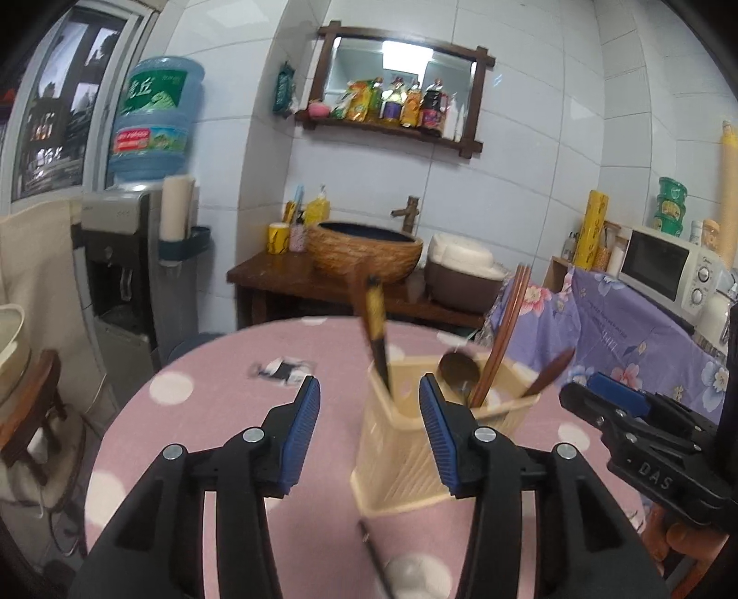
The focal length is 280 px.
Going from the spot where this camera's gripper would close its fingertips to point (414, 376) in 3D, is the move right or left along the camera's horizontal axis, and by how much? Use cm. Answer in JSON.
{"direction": "right", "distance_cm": 3.8}

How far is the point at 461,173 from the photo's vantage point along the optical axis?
3.427ft

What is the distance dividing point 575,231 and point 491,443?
148.3 centimetres

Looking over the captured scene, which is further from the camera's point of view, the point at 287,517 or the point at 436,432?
the point at 287,517

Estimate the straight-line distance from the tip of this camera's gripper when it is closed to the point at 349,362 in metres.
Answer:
0.352

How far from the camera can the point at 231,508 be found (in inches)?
1.95

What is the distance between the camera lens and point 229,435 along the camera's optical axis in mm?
283

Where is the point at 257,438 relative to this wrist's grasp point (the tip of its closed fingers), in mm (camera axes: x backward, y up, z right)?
(55, -5, -35)

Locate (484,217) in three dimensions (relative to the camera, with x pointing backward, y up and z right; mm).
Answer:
(-1113, 398, 495)

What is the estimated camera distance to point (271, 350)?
18.11 inches

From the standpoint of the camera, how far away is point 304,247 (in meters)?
1.052

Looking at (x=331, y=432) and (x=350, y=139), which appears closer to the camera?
(x=331, y=432)

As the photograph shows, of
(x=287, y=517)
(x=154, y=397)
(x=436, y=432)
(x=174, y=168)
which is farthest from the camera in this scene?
(x=174, y=168)

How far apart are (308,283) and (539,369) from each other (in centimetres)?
74.6

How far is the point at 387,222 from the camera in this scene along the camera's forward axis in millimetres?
1142

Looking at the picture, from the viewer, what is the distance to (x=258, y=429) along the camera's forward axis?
0.080m

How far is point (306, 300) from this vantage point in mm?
932

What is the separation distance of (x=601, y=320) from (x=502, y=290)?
16.55 inches

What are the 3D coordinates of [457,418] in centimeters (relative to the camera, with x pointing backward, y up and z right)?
(-8.5, -3.6, 2.9)

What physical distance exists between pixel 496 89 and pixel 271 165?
3.333 ft

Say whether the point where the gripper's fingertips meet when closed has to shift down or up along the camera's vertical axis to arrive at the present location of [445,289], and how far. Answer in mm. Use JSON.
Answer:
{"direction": "up", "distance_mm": 90}

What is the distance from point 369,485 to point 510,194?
123.7cm

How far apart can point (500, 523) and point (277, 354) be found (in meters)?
0.455

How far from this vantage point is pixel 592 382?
158 millimetres

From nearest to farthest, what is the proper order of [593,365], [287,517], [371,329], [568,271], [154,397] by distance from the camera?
[371,329]
[287,517]
[154,397]
[593,365]
[568,271]

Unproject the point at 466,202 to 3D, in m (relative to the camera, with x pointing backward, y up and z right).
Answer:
(-1.092, 0.455, 0.409)

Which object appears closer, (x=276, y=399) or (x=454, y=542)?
(x=454, y=542)
